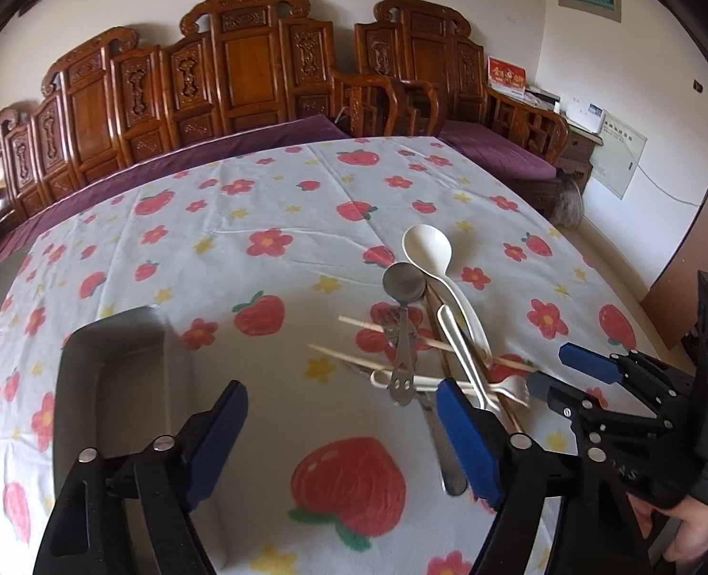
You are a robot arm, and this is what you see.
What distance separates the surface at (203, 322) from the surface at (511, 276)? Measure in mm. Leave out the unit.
341
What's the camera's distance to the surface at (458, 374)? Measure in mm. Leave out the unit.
229
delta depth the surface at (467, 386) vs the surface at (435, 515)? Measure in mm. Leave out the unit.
66
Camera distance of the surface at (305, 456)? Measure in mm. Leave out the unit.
179
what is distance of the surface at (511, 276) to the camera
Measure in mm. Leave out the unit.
316
